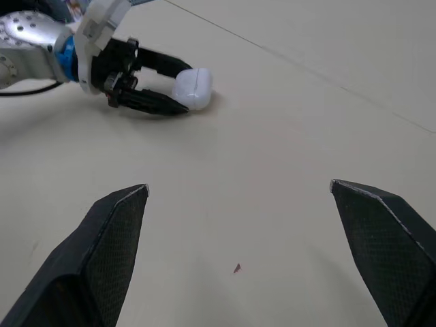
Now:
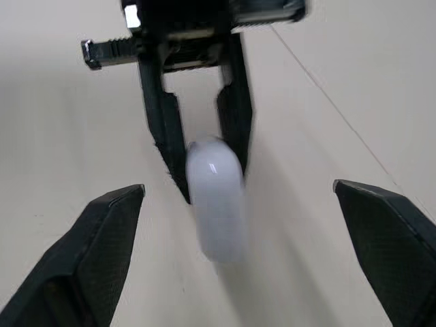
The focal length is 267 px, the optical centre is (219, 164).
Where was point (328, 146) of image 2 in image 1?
[309, 97]
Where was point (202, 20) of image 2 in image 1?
moved
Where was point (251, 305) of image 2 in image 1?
[270, 226]
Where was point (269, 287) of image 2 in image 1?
[283, 208]
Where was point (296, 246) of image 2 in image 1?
[300, 172]
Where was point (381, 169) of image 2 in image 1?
[365, 100]
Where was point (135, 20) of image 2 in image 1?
moved
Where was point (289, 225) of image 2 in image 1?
[289, 158]
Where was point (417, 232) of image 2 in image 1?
on the gripper
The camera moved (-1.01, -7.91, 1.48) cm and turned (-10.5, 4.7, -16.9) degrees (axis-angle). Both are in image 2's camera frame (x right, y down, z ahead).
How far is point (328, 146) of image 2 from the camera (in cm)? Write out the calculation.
Match in image 1: (309, 97)
Lens distortion: small
Without the rotation = (309, 97) rotated by (10.5, -4.7, 16.9) degrees = (313, 73)
Shift in y = 73 - 146 = -73 px
Pixels from centre = 73 - 164 = -91 px
Depth = (focal length · move down - pixels from centre · move ahead) / shift = (267 · (-7.91) - (-91) · 1.48) / (-73) = (-2111.97 - (-134.68)) / (-73) = -1977.29 / (-73) = 27.1 cm
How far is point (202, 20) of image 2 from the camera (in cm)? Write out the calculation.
Match in image 1: it moved, so can't triangulate
Depth ≈ 10.8 cm
